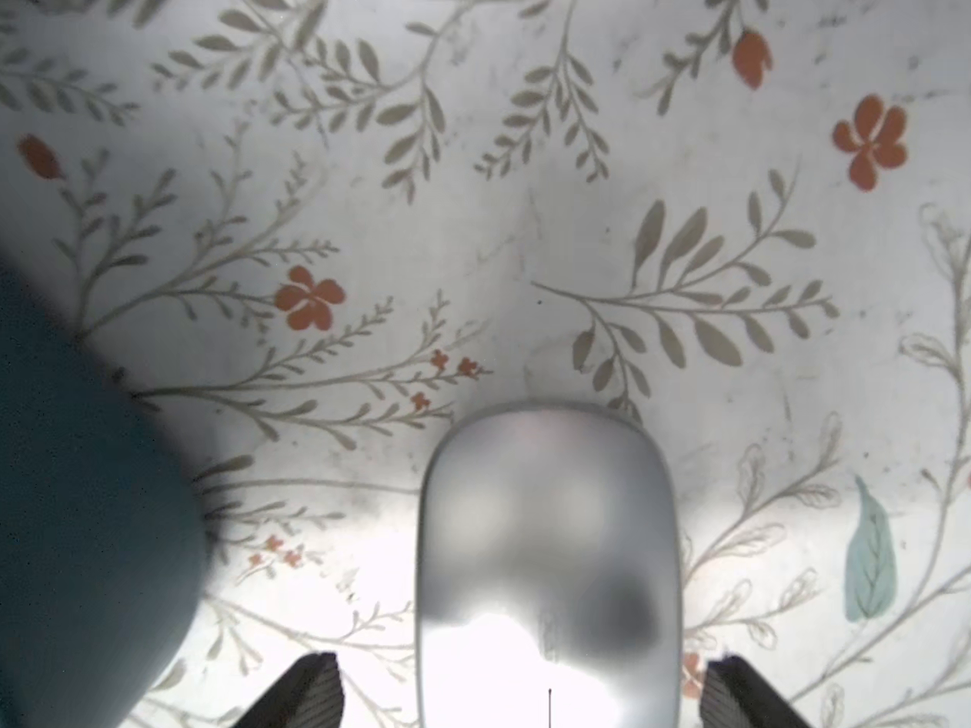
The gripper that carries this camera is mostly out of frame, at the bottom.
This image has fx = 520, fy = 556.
How far in front of the tool tip does the grey mouse located at 546,552 sit along the tool axis, ignoring sideways offset? Measure in inches. Reply in plain English.
0.7 inches in the pointing direction.

Say the move that gets the fingers lined up with the grey mouse located at 546,552. Measure in inches. Reply in plain English.
Go 0.1 inches right and 0.5 inches up.

